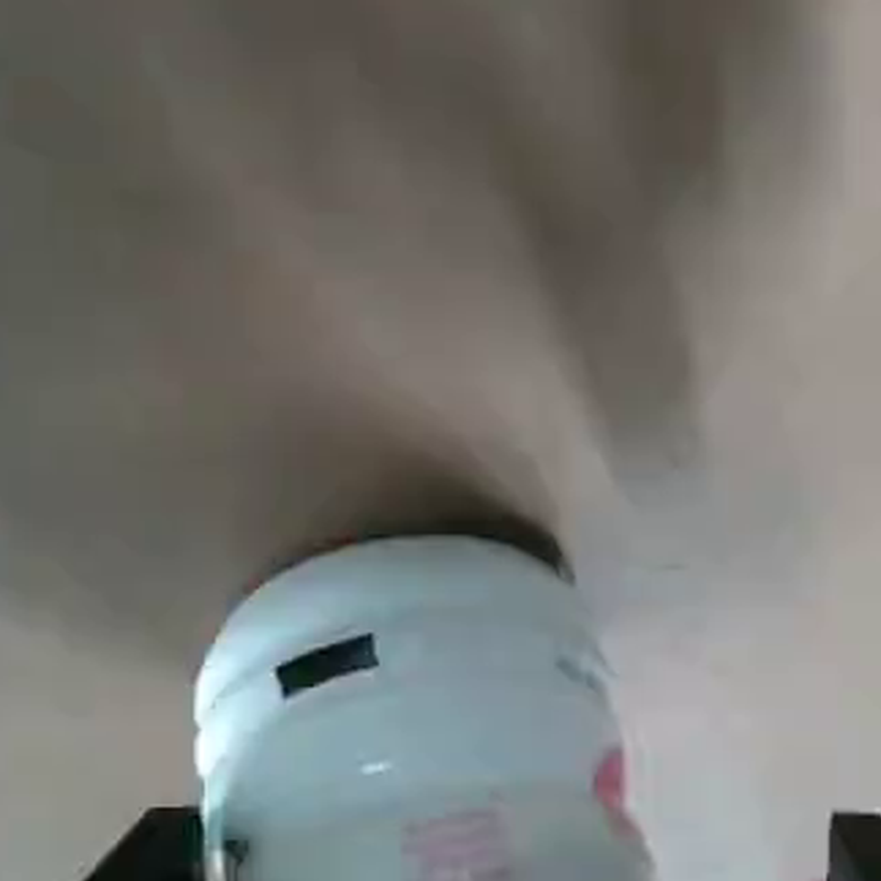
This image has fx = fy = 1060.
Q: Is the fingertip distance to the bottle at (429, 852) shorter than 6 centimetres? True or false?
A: true
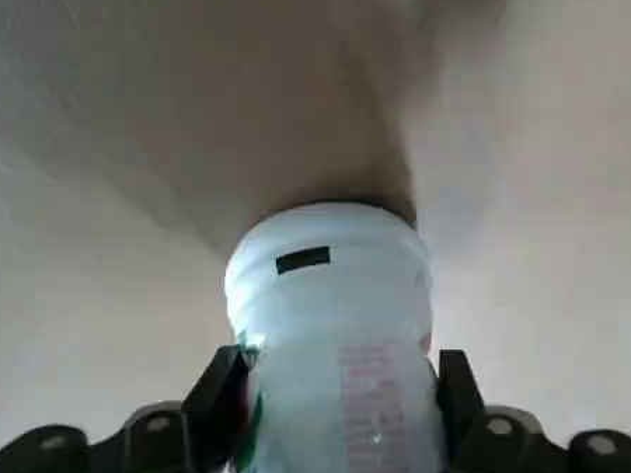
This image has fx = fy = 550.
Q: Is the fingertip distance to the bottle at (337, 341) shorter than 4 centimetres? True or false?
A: true
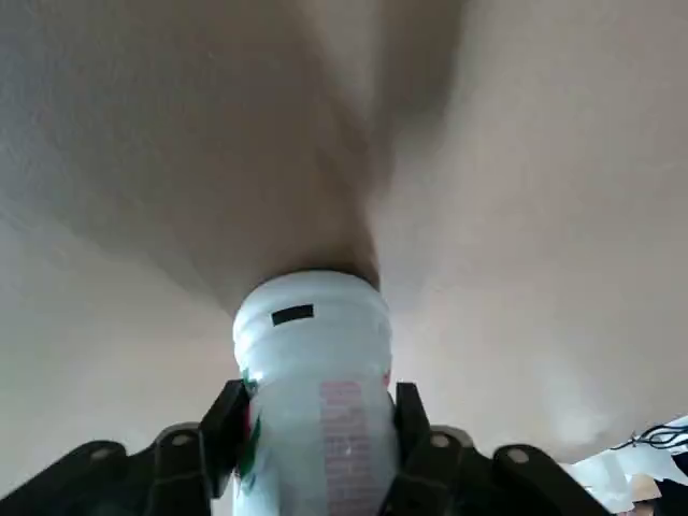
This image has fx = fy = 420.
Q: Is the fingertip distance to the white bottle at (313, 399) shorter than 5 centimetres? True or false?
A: true
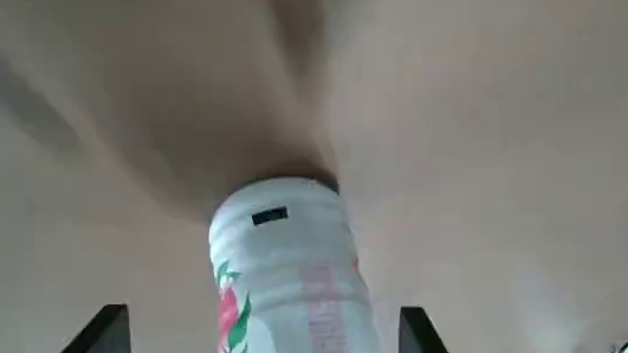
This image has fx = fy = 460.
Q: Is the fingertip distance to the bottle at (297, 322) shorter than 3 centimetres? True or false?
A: true
